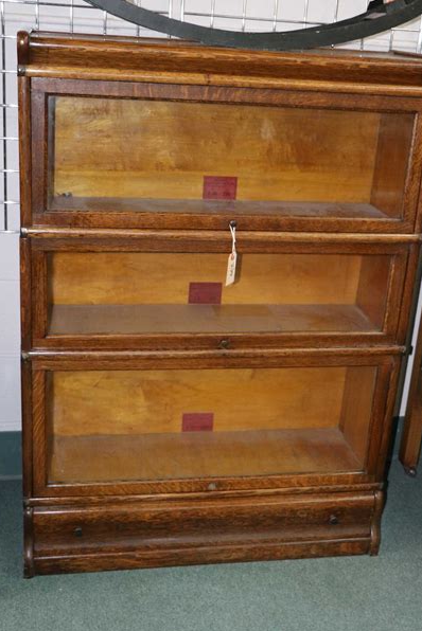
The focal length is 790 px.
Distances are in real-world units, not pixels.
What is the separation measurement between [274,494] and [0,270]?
3.09 feet

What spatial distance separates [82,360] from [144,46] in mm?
694

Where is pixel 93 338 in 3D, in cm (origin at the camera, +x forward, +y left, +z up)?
(176, 26, -5)

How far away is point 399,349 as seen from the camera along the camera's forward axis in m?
1.90

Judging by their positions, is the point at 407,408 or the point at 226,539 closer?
the point at 226,539

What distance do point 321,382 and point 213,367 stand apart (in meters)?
0.43

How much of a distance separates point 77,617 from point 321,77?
131cm

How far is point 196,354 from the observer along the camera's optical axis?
71.7 inches

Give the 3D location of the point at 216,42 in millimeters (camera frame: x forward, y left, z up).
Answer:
(1684, -13, 591)

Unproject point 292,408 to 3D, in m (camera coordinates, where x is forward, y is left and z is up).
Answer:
(2.19, -0.23, -0.26)

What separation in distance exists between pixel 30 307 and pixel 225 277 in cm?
53

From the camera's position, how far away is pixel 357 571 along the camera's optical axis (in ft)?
6.61

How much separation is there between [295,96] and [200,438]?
37.5 inches

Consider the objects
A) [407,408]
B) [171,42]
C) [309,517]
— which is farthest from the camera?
[407,408]

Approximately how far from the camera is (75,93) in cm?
157

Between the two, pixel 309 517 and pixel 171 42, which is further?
pixel 309 517

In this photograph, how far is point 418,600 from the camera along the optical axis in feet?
6.29

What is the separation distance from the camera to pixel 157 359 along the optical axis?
1805 mm

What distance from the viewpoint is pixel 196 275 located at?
199 cm

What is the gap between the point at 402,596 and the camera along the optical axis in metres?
1.93

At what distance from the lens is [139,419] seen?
2.12 metres

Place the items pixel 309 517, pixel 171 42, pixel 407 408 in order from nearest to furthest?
pixel 171 42 < pixel 309 517 < pixel 407 408

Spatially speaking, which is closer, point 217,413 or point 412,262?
point 412,262
